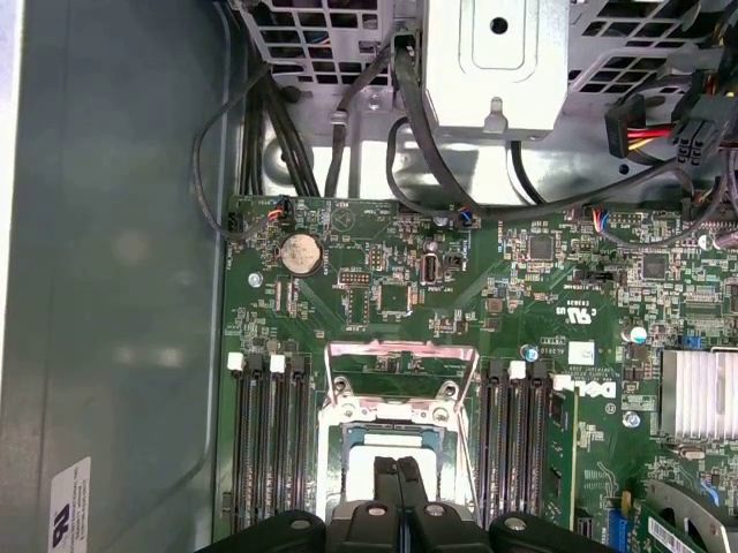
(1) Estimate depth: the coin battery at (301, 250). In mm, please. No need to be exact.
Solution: The camera is 231mm from the coin battery at (301, 250).
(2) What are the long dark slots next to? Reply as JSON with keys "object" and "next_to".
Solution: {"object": "long dark slots", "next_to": "CPU socket"}
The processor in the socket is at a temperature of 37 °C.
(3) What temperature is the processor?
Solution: The processor is at 37 °C.
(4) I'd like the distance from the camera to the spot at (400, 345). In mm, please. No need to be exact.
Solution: About 233mm from the camera.
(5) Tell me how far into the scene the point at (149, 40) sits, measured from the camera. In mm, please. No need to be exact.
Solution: Estimated at 157mm.
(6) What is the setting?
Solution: Inside an open computer case
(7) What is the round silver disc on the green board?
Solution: A coin cell battery
